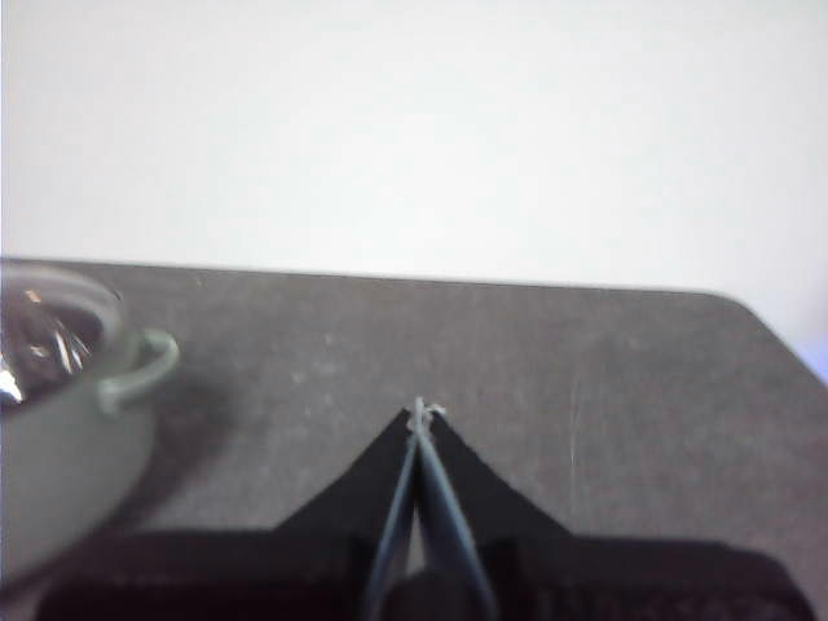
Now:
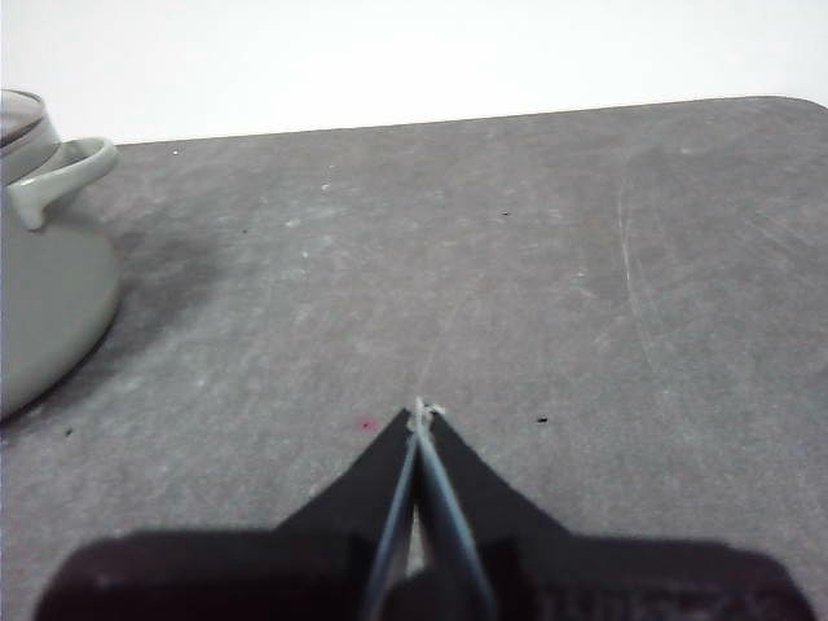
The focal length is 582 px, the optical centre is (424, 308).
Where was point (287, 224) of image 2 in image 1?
[295, 378]
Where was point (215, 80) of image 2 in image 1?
[242, 225]
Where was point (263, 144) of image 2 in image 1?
[276, 283]
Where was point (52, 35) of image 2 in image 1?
[105, 171]
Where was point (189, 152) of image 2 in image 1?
[210, 283]
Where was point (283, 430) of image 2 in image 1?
hidden
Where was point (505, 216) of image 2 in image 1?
[479, 393]
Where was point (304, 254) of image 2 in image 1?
[308, 412]
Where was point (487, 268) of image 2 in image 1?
hidden
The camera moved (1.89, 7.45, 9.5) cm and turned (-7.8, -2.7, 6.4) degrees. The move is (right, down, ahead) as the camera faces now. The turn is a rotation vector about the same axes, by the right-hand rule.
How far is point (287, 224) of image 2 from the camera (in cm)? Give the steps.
Same point in image 1: (295, 378)
Lens distortion: small
Without the rotation = (295, 378) rotated by (7.8, 2.7, -6.4) degrees = (328, 310)
Parallax in y = 310 - 224 = 86 px
Pixels from centre = 310 - 308 = 2 px
Depth = (focal length · move down - pixels from centre · move ahead) / parallax = (582 · 7.45 - 2 · 9.5) / 86 = (4335.9 - 19) / 86 = 4316.9 / 86 = 50.2 cm
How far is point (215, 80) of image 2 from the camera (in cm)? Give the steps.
Same point in image 1: (242, 225)
Lens distortion: small
Without the rotation = (242, 225) rotated by (7.8, 2.7, -6.4) degrees = (255, 164)
Parallax in y = 164 - 80 = 84 px
Pixels from centre = 164 - 308 = -144 px
Depth = (focal length · move down - pixels from centre · move ahead) / parallax = (582 · 7.45 - (-144) · 9.5) / 84 = (4335.9 - (-1368)) / 84 = 5703.9 / 84 = 67.9 cm
